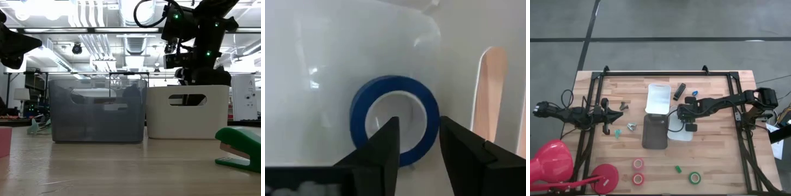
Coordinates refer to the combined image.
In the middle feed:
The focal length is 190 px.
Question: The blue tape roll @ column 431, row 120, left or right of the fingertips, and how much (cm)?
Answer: 0.6 cm to the right.

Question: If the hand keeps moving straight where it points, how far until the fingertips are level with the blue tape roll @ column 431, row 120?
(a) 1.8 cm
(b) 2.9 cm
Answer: a

